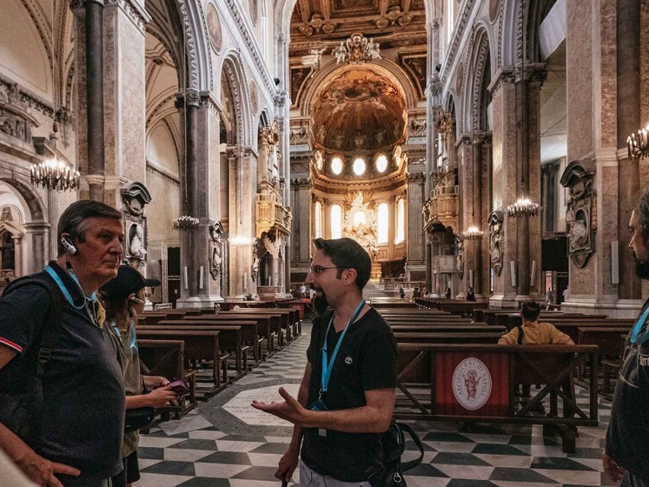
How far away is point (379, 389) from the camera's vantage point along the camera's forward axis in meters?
1.69

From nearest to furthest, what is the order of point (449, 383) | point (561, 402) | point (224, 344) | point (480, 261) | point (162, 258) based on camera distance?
point (449, 383) → point (561, 402) → point (224, 344) → point (480, 261) → point (162, 258)

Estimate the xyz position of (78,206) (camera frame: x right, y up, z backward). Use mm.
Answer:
(-919, 138, -1672)

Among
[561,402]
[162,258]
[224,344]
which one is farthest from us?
[162,258]

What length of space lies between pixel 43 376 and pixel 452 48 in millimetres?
22149

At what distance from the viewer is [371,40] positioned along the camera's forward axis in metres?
30.3

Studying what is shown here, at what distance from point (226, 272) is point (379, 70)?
19394mm

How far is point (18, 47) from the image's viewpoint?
51.6ft

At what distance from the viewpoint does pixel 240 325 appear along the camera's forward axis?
7838mm

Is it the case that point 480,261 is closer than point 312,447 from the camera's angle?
No

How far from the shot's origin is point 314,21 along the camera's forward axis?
1209 inches

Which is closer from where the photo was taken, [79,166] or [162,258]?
[79,166]

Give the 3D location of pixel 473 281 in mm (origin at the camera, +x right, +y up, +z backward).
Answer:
(5350, -1357, -16512)

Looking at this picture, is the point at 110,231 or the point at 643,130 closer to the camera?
the point at 110,231

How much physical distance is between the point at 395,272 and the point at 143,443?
31.9 metres

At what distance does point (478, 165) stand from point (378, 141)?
69.7 feet

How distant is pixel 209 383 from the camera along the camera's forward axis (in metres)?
7.44

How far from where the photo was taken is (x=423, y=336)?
582 centimetres

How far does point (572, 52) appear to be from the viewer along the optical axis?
29.8ft

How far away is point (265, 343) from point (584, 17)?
390 inches

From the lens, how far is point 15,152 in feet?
49.2

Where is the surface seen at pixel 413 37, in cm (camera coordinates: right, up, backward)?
(602, 1385, -3092)

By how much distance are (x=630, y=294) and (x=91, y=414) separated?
8792mm
